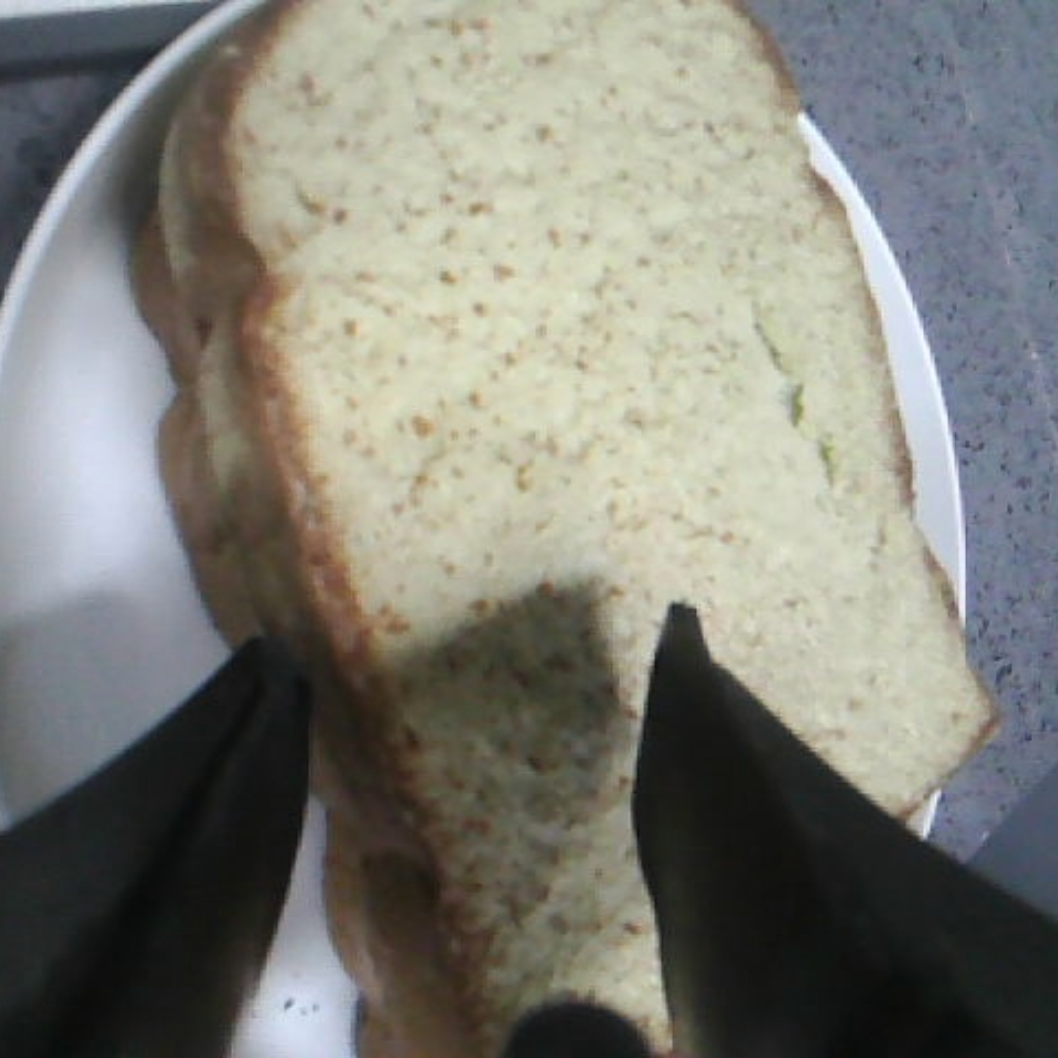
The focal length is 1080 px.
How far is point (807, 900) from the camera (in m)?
0.080
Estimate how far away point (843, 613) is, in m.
0.164
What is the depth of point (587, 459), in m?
0.138
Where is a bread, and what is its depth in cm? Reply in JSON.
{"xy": [567, 355], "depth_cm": 13.7}
